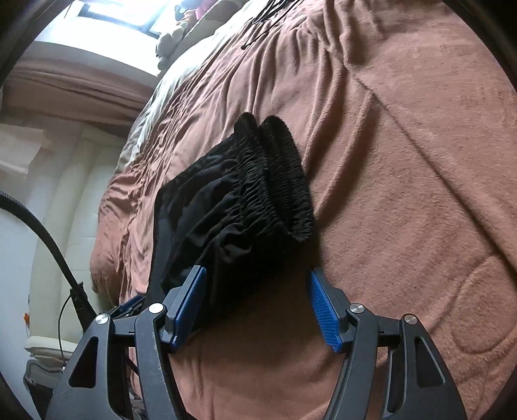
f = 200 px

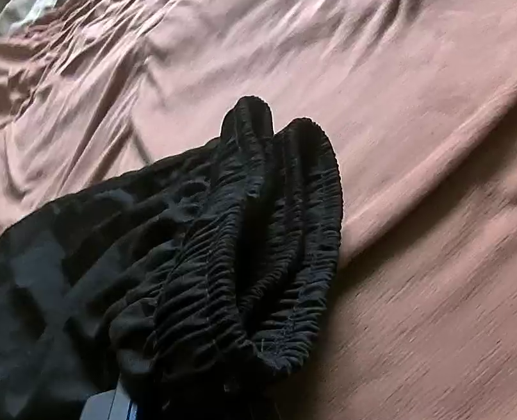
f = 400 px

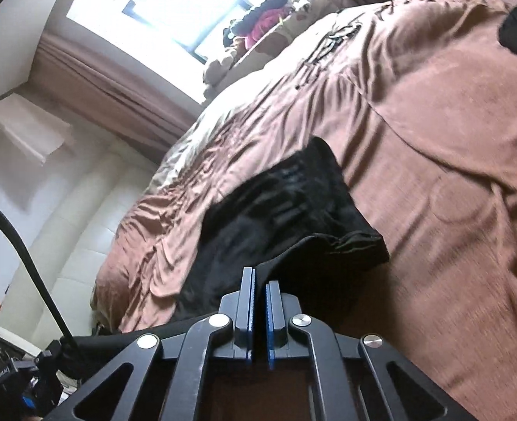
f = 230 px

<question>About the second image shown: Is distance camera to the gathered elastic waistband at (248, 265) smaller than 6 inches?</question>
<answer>yes</answer>
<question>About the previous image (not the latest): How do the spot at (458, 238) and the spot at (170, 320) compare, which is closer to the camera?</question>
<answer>the spot at (170, 320)</answer>
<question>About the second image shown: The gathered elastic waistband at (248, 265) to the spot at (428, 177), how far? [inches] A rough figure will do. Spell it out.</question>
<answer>three inches</answer>
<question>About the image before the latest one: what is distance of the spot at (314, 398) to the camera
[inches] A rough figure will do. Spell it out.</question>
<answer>five inches</answer>
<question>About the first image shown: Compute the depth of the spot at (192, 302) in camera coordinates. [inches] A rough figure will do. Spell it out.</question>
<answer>four inches</answer>
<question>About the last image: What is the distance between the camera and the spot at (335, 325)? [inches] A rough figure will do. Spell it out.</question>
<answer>seven inches</answer>
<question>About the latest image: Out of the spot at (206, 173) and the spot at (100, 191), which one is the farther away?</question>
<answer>the spot at (100, 191)</answer>
